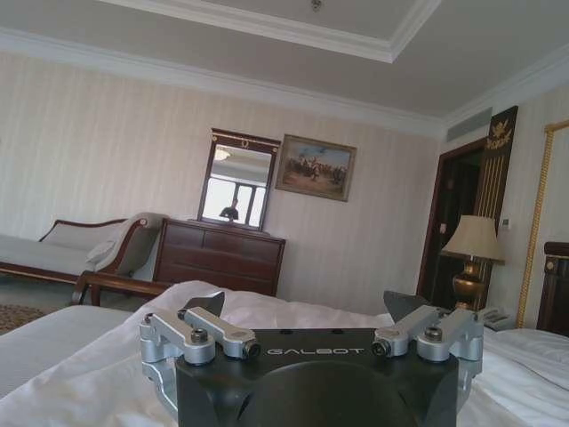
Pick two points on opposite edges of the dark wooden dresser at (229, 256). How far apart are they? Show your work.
Real size ≈ 109.1 cm
Edges: (158, 248), (280, 263)
Size in pixels = √((280 - 158)² + (263 - 248)²) = 123 px
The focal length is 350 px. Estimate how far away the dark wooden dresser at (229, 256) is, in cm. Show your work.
Depth = focal length · real size / size in pixels = 350 · 109.1 / 123 = 310.4 cm
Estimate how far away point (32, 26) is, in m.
3.23
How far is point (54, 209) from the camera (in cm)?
343.7
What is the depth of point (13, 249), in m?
2.86
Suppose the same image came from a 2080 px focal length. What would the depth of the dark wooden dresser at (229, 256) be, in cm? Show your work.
Depth = focal length · real size / size in pixels = 2080 · 109.1 / 123 = 1844.9 cm
